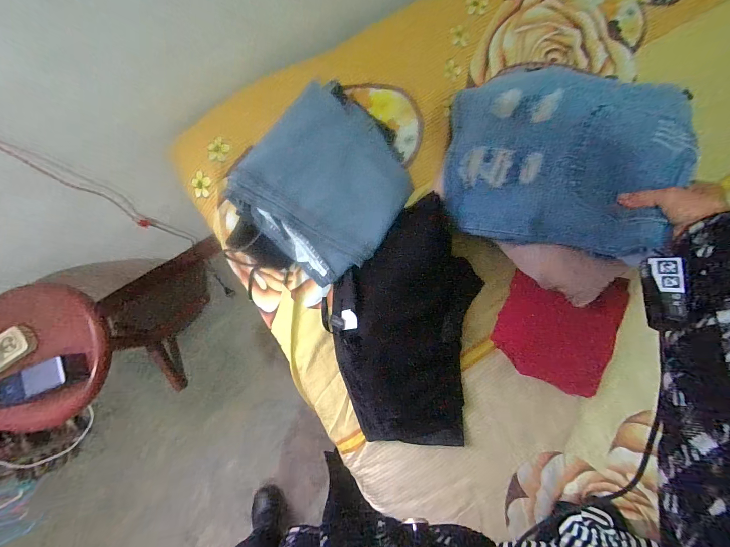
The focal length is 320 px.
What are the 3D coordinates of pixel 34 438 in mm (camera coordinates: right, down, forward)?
(-944, 473, 918)

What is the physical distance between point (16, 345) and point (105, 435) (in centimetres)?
62.0

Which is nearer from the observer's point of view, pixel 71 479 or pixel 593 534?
pixel 593 534

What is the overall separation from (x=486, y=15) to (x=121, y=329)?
126.2 centimetres

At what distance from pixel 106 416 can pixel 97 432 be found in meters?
0.057

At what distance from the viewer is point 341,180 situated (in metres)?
0.483

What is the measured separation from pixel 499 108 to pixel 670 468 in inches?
16.90

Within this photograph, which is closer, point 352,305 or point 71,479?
point 352,305

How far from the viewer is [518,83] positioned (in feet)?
1.460

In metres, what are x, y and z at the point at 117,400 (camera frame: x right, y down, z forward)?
(-0.816, 0.420, 1.061)

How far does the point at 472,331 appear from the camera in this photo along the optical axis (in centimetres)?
53.1

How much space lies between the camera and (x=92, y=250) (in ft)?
2.299

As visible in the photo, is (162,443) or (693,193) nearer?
(693,193)

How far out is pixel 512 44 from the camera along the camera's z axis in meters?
0.590

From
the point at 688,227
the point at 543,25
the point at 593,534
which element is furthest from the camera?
the point at 543,25

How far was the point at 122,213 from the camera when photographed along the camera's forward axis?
689 millimetres

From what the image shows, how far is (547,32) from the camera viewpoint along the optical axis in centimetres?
60.1

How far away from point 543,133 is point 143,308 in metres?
1.167

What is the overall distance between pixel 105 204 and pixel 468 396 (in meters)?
0.788

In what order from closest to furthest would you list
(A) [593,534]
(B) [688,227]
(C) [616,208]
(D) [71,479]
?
(B) [688,227], (C) [616,208], (A) [593,534], (D) [71,479]

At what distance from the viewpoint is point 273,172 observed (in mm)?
452

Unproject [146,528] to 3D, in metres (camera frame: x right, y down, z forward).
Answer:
(-0.723, 0.843, 1.060)

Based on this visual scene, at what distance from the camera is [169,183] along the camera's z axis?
76.0cm
